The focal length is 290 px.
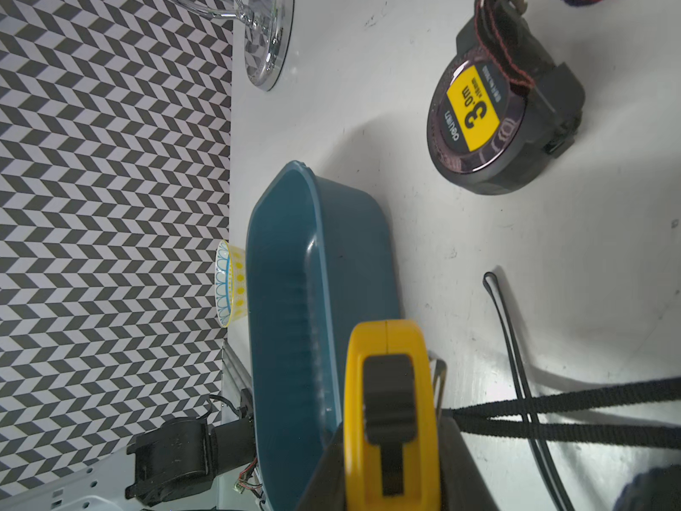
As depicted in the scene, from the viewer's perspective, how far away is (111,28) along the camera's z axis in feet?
1.813

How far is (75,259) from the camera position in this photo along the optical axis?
574 millimetres

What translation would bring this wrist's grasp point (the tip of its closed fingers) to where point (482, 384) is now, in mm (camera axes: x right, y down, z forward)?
(58, 9, 49)

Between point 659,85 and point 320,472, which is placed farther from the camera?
point 659,85

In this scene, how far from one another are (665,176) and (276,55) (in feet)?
1.322

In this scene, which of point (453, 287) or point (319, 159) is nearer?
point (453, 287)

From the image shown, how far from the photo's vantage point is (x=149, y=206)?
61.3 cm

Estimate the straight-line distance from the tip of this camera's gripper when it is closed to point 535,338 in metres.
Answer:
0.080

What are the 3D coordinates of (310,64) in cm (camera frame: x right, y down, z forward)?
(-3.0, -19.1, 32.0)

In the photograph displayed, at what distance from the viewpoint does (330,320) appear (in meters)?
0.153

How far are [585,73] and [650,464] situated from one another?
0.142 m

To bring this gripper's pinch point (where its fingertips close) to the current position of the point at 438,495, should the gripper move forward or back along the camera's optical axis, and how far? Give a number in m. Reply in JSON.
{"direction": "back", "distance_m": 0.038}

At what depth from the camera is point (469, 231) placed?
15.0 cm

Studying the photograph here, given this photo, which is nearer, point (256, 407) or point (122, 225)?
point (256, 407)

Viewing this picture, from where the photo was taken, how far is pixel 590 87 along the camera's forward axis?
10.6 cm

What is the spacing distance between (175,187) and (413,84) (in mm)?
579

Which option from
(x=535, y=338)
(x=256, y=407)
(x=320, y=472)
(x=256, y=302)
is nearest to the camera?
(x=320, y=472)

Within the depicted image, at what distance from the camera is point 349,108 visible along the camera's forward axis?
25.2cm

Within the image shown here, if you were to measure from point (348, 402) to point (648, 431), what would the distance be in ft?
0.371

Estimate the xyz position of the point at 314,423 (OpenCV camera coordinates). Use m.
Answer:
(-0.023, 0.151, 0.273)

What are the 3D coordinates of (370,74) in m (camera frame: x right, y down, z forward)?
(0.026, -0.133, 0.229)

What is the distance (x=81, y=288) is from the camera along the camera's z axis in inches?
22.86

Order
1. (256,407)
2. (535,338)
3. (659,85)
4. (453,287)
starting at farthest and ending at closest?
(256,407) → (453,287) → (535,338) → (659,85)

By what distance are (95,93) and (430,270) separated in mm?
662

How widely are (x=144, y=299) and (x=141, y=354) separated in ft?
0.342

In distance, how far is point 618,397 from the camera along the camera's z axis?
9.3 centimetres

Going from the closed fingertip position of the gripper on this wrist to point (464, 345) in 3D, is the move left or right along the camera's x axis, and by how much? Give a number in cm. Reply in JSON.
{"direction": "right", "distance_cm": 5.2}
